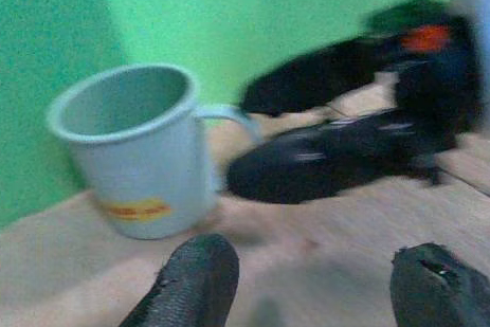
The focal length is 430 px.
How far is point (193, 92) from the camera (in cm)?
23.0
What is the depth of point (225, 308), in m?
0.090
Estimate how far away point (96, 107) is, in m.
0.262
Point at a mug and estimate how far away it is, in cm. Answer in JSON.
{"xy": [141, 146], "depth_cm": 21.3}
